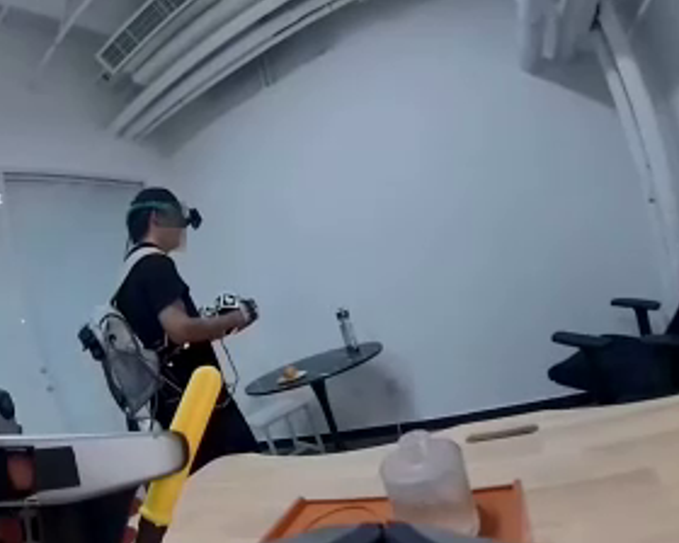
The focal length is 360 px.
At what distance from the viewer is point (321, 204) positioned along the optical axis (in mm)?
2352

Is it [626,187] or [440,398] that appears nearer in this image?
[626,187]

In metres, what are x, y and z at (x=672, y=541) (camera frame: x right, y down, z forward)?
(0.287, 0.222, 0.184)

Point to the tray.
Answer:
(326, 517)

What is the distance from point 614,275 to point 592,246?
195mm

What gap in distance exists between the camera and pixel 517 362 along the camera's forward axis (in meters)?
1.878

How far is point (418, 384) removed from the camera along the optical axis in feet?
7.052

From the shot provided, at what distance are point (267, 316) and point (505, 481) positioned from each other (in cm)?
229.0

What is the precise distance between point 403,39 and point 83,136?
2174 mm

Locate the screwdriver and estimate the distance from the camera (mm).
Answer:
(183, 423), 190 mm

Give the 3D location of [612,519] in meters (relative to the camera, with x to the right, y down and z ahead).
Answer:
(0.264, 0.232, 0.244)

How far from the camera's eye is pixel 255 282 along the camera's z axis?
258.4 cm

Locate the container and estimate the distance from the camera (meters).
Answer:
[425,481], 0.227 meters

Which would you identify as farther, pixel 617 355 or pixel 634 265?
pixel 634 265

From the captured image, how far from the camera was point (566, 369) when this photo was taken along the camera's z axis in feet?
4.223

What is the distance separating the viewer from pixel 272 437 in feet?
8.165

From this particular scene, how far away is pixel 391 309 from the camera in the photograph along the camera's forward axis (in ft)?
7.196

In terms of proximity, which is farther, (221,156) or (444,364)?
(221,156)

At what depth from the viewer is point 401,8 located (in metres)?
2.079

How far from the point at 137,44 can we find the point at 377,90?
4.822ft
